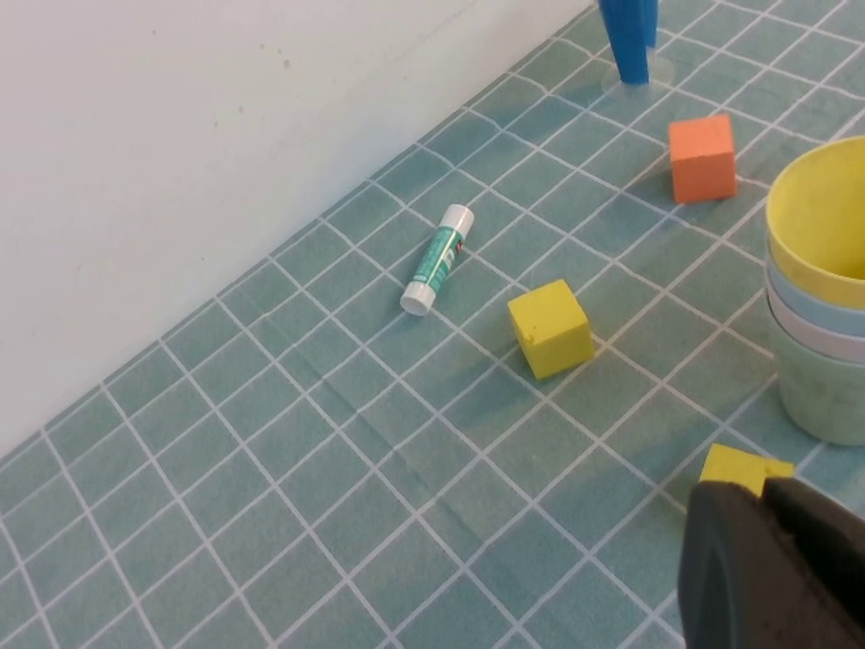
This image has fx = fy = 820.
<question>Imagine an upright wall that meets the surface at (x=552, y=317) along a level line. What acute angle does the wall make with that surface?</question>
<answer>approximately 87 degrees</answer>
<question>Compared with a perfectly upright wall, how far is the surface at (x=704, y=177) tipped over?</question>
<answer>approximately 0 degrees</answer>
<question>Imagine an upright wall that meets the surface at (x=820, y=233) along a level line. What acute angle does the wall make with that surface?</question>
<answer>approximately 11 degrees</answer>
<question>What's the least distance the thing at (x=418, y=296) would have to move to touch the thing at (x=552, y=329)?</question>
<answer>approximately 7.0cm</answer>
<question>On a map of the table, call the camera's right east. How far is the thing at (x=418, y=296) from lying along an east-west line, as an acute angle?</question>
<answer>approximately 65 degrees</answer>
